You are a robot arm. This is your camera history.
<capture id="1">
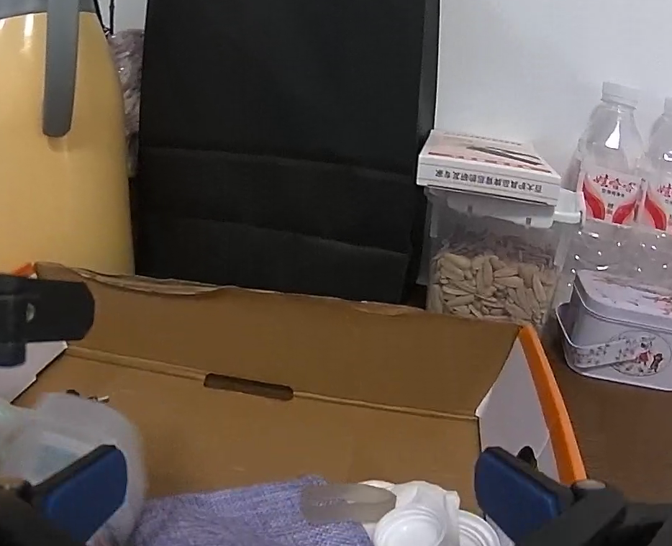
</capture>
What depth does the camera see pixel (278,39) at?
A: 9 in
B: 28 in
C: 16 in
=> C
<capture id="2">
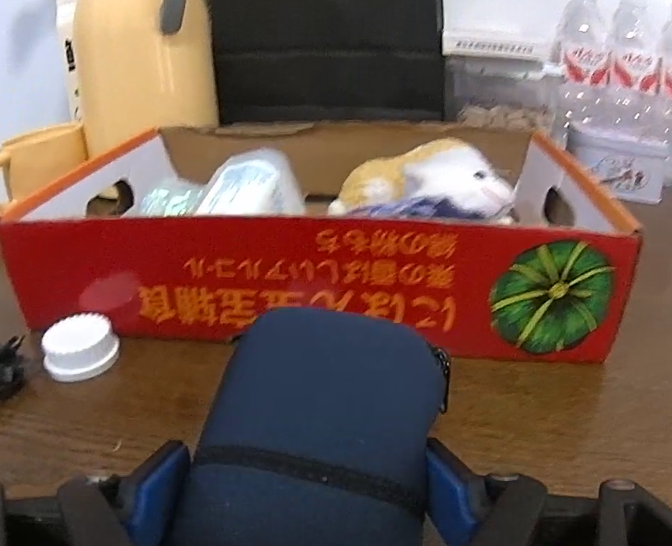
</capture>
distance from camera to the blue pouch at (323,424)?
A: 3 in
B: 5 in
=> B
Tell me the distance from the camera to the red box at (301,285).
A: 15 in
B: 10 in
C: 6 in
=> B
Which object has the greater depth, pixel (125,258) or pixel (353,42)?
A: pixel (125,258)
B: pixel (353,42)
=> B
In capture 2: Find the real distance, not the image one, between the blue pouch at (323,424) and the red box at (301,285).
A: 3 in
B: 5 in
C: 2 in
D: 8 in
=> B
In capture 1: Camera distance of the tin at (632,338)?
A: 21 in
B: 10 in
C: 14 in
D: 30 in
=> C
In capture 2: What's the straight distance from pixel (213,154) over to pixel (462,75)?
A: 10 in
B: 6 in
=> A
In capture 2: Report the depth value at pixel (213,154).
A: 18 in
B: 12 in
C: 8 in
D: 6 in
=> A
